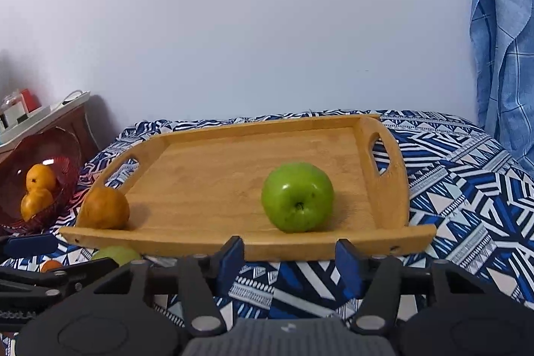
How wide do my fingers need to spread to hold the green apple? A rough figure will do. 2 inches
how far the orange at (106, 208) from the green apple at (297, 197)
A rough figure will do. 7 inches
